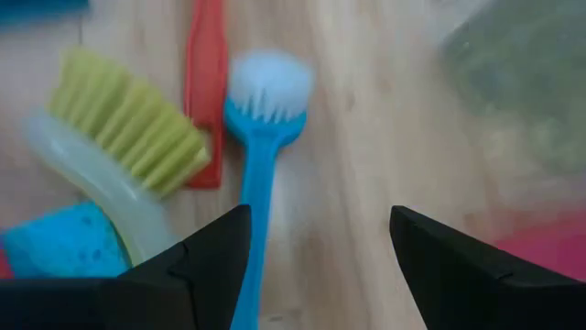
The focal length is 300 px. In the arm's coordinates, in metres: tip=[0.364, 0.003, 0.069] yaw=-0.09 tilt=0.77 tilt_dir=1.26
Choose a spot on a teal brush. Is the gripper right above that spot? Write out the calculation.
Teal brush: at (259, 157)
Going straight down, the gripper lands at: (291, 239)
Offset right in the picture ~ -0.020 m
Offset up in the picture ~ 0.037 m
Picture right, in the arm's axes = (cos(yaw), sin(yaw)) = (cos(-0.09), sin(-0.09)) = (0.996, -0.090)
Picture up, in the arm's axes = (-sin(yaw), cos(yaw)) = (0.090, 0.996)
Move = offset right * picture right + offset up * picture up = -0.020 * (0.996, -0.090) + 0.037 * (0.090, 0.996) = (-0.017, 0.039) m
New position = tip + move = (0.364, 0.003) + (-0.017, 0.039) = (0.347, 0.042) m
Distance to move = sqrt((-0.017)**2 + 0.039**2) = 0.043 m
Lined up (within 0.02 m)? 0.043 >= 0.02, so no
